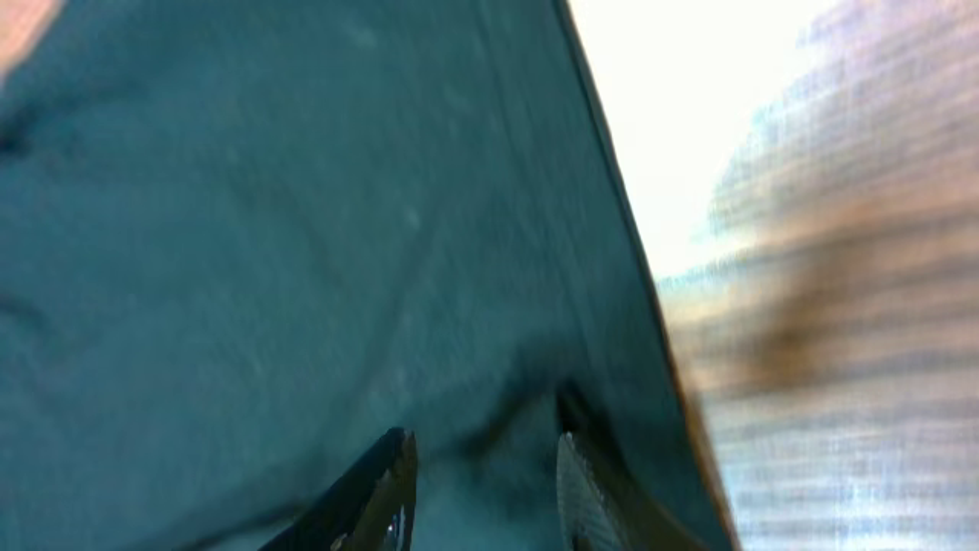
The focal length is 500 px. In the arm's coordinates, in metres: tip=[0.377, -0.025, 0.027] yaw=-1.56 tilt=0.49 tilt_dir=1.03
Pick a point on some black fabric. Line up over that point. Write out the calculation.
Black fabric: pixel (321, 257)
Going straight down, the gripper lands at: (543, 386)
Error right in the image ~ -0.073 m
Error up in the image ~ 0.029 m
Image right, in the arm's axes = (cos(yaw), sin(yaw)) = (cos(-1.56), sin(-1.56)) = (0.011, -1.000)
Image up, in the arm's axes = (-sin(yaw), cos(yaw)) = (1.000, 0.011)
Move = error right * image right + error up * image up = -0.073 * (0.011, -1.000) + 0.029 * (1.000, 0.011) = (0.028, 0.073) m
Goal = tip + move = (0.377, -0.025) + (0.028, 0.073) = (0.405, 0.048) m
Distance to move = sqrt(0.028**2 + 0.073**2) = 0.078 m
Lined up before the move (within 0.02 m)? 0.078 >= 0.02, so no
